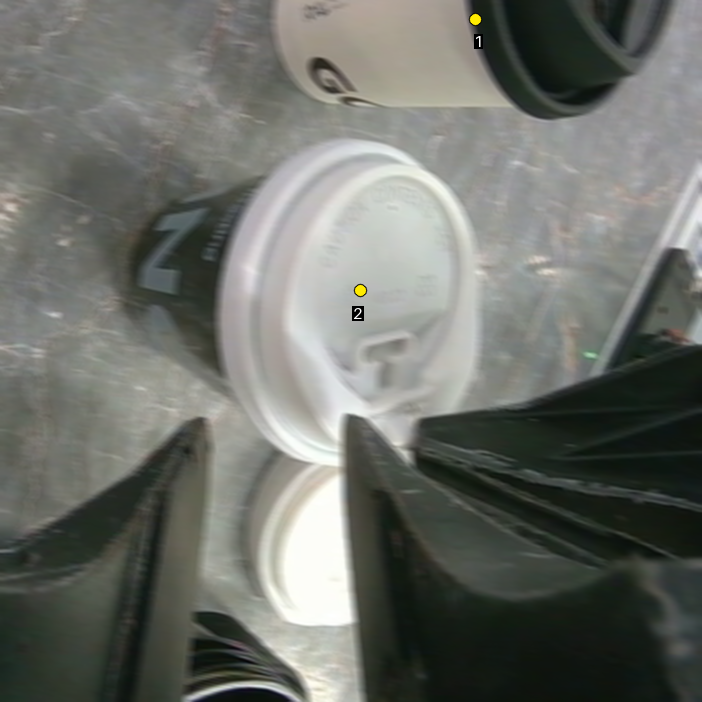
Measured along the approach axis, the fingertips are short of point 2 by 4 cm.
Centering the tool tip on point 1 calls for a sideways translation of 5 cm right.
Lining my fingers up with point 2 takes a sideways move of 2 cm right.
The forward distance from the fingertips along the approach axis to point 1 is 10 cm.
